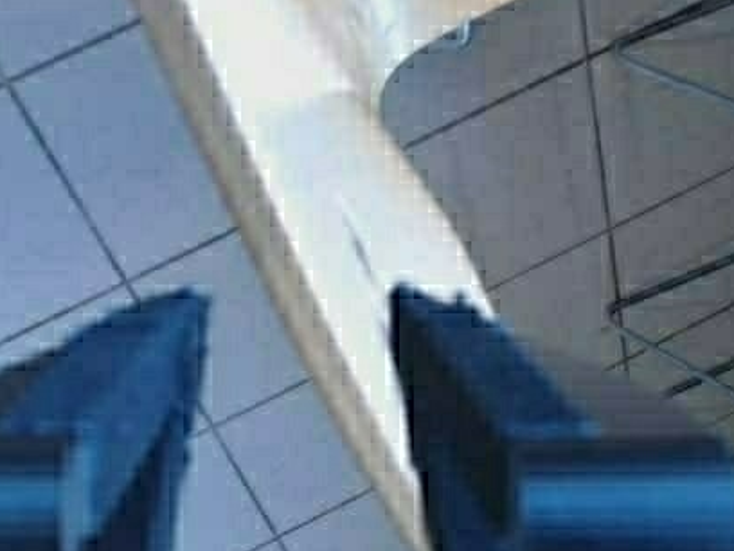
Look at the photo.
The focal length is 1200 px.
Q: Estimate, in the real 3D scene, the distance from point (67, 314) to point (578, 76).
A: 0.62 m
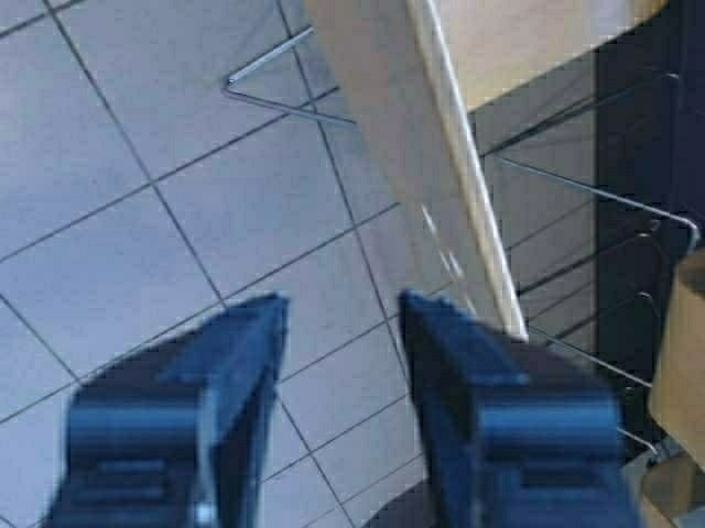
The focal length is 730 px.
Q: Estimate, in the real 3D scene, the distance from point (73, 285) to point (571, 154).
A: 1.01 m
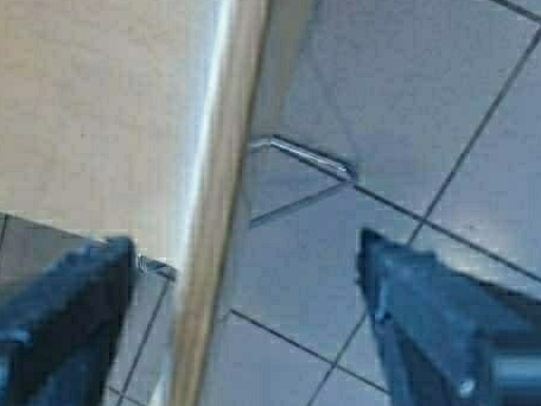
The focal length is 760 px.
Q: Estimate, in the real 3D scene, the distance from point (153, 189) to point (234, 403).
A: 0.74 m
